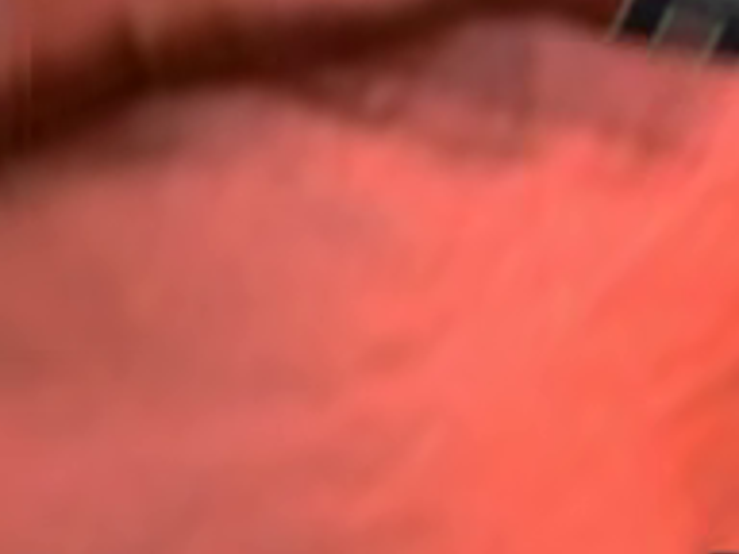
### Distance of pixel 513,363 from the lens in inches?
8.2 inches.

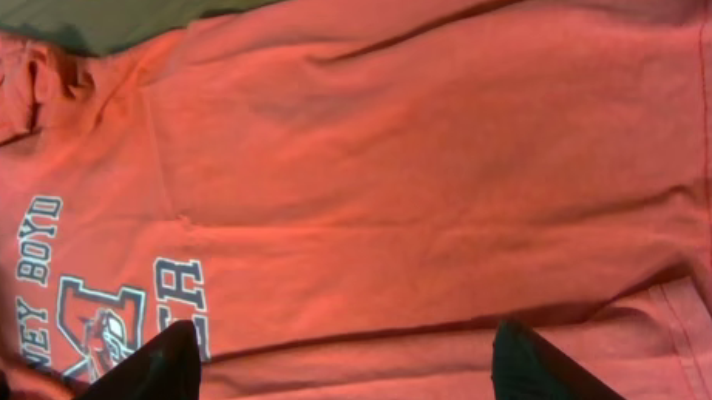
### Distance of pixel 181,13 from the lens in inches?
13.5 inches.

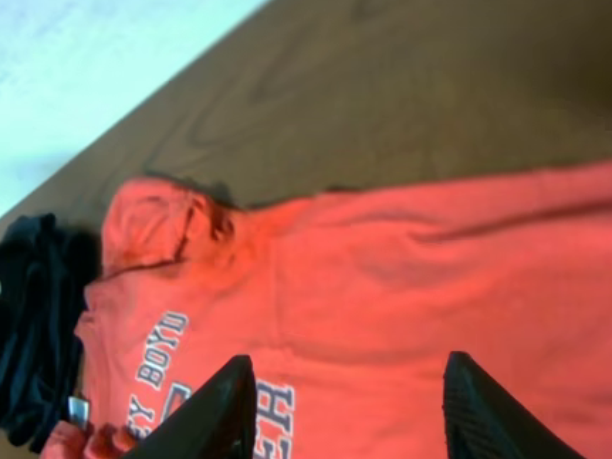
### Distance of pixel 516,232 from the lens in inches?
11.8 inches.

